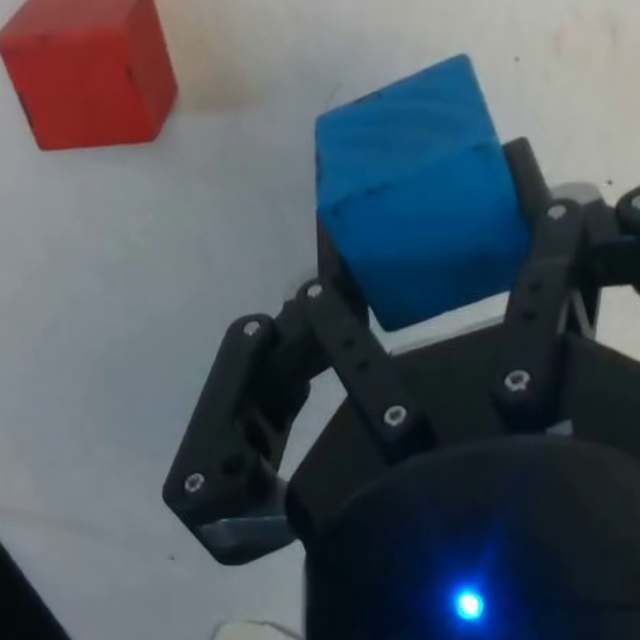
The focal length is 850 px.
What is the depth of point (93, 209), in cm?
43.2
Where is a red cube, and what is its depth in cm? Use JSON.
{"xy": [83, 48], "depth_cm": 32.4}
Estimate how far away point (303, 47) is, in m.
0.37
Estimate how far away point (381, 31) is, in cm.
36.4
